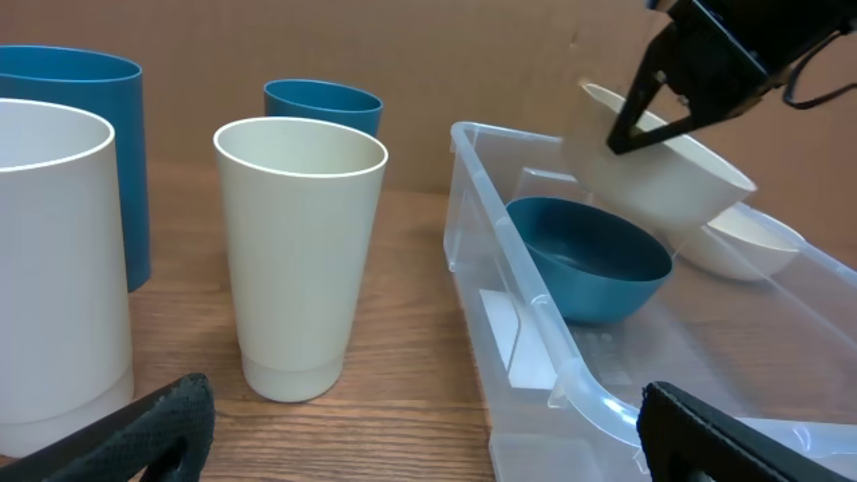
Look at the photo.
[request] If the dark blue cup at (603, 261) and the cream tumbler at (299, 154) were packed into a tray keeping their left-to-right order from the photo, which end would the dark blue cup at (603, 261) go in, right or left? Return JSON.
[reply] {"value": "right"}
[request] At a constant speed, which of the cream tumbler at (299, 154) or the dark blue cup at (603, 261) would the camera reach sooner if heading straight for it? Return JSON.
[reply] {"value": "the cream tumbler"}
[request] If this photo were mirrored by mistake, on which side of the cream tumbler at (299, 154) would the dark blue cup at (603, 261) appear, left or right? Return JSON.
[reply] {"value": "left"}
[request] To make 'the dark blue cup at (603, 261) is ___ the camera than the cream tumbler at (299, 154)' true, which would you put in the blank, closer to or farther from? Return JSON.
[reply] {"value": "farther from"}
